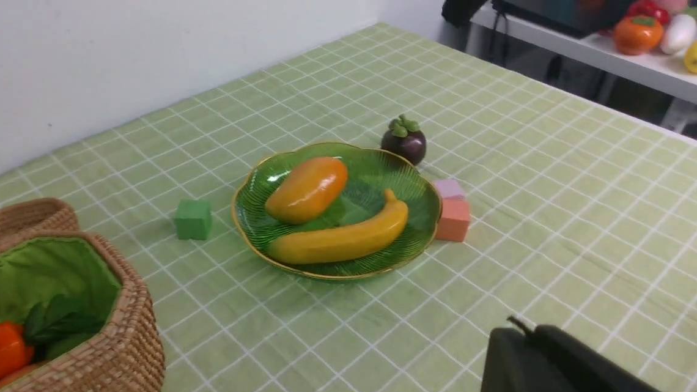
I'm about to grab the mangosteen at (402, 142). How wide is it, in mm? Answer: 57
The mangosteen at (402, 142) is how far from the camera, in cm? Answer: 73
